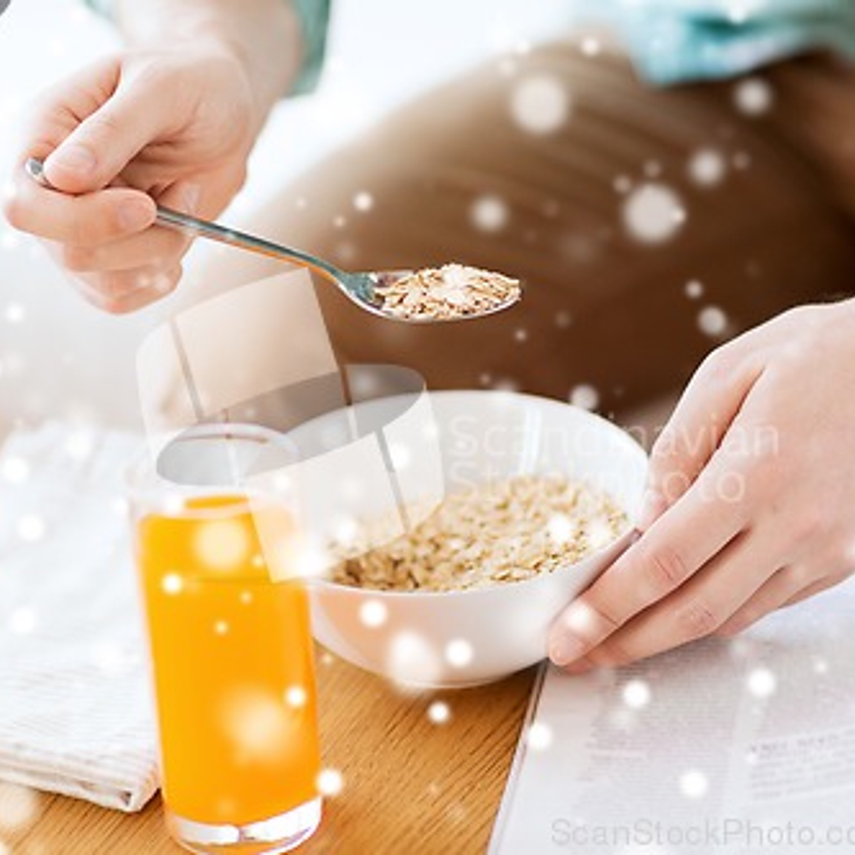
Give me the range from the camera to the white bowl.
Answer:
Somewhere near 910mm.
Pick the nearer of the spot at pixel (x=229, y=6) and the glass of orange juice.
Answer:
The glass of orange juice is nearer.
Looking at this photo, would you say the spot at pixel (x=509, y=550) is nearer to the camera than the spot at pixel (x=19, y=460)?
Answer:
yes
